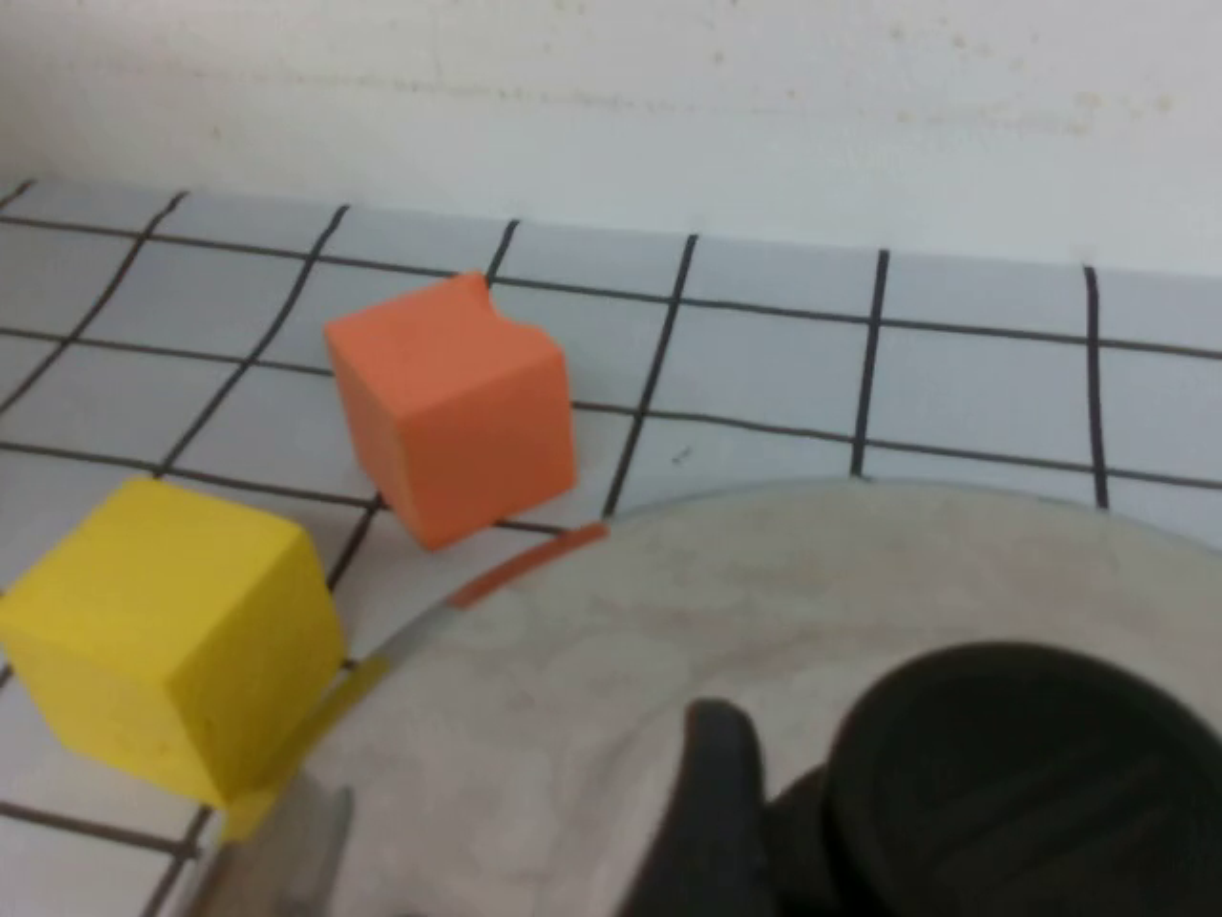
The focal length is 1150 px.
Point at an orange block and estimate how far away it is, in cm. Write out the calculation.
Pixel: (451, 390)
Edges: (418, 290), (500, 516)
Size in the image = sqrt((500 - 418)^2 + (516 - 290)^2) = 240 px
Physical size ≈ 4.8 cm
Depth = focal length * physical size / size in the image = 1150 * 4.8 / 240 = 23.0 cm
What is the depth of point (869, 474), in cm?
24.1
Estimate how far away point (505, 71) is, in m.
0.285
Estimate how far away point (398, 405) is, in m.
0.209
